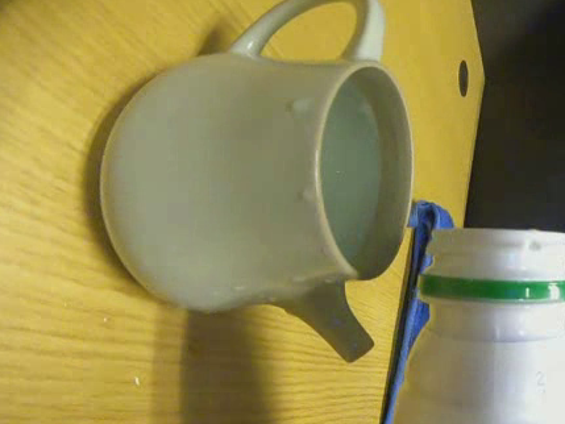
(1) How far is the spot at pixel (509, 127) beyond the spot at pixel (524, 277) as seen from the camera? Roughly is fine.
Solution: 47 centimeters
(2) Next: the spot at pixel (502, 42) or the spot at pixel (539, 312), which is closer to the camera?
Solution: the spot at pixel (539, 312)
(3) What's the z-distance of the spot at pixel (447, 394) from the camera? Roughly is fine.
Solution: 7 centimeters
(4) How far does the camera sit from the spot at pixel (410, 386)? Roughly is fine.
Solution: 8 centimeters
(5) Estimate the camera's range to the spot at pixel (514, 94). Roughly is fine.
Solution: 56 centimeters
